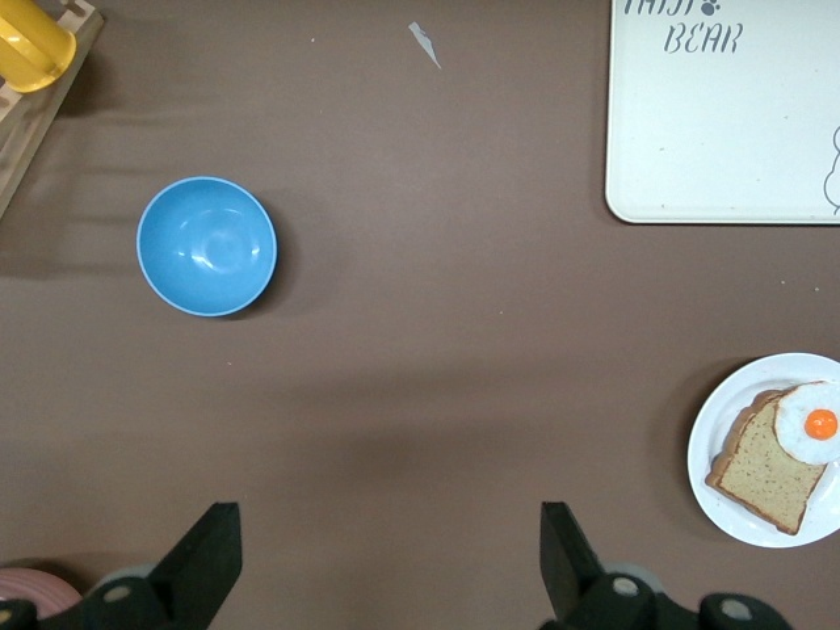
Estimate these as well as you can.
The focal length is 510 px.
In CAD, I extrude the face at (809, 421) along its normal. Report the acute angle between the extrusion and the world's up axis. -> 5°.
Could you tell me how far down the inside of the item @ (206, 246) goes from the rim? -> 42 mm.
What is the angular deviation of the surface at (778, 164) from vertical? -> 90°.
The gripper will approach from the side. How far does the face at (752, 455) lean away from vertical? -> 85°.
